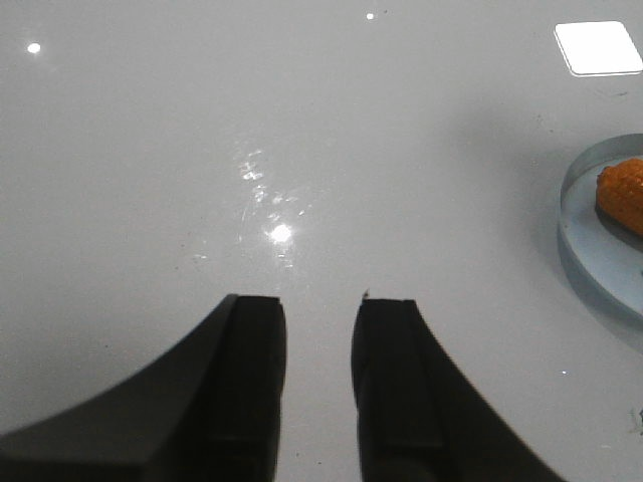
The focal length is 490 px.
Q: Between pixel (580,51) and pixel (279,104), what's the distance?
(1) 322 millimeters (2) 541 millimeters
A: (1) 322 millimeters
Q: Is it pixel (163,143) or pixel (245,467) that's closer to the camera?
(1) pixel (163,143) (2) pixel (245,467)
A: (2) pixel (245,467)
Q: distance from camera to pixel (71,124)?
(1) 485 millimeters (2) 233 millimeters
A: (1) 485 millimeters
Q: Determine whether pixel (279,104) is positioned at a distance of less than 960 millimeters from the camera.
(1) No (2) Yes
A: (2) Yes
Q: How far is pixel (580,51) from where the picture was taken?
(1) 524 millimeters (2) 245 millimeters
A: (1) 524 millimeters
